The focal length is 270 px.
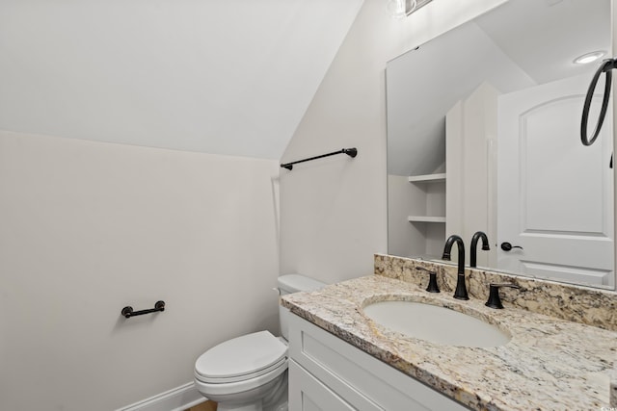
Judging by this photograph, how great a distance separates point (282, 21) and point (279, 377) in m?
1.83

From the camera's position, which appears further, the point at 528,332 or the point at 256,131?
the point at 256,131

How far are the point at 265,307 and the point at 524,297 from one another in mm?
1572

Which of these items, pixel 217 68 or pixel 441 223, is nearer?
pixel 441 223

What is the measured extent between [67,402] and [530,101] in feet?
7.67

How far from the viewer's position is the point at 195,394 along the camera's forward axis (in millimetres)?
1636

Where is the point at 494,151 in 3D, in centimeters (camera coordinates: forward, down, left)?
(94, -19, -66)

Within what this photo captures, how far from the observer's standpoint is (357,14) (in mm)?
1415

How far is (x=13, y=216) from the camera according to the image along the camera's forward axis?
3.91 ft

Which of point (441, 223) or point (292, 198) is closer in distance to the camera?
point (441, 223)

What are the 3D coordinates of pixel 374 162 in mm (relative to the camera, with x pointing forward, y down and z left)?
(1334, -218, -332)

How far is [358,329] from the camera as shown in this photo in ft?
2.35

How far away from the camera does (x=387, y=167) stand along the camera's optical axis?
1278 mm

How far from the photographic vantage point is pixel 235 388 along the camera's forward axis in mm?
1201

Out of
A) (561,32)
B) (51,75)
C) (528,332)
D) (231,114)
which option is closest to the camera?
(528,332)

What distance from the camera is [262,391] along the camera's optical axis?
1270 millimetres

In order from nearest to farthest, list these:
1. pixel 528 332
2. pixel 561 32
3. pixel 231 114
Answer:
1. pixel 528 332
2. pixel 561 32
3. pixel 231 114

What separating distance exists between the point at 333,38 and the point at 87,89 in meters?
1.26

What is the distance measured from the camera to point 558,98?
81 cm

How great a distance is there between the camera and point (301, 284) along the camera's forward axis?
162 centimetres

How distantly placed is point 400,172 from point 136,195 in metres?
1.42

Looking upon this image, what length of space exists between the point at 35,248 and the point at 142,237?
1.40 ft

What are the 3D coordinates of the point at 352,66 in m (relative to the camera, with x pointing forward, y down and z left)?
(1.46, -0.76, -0.24)
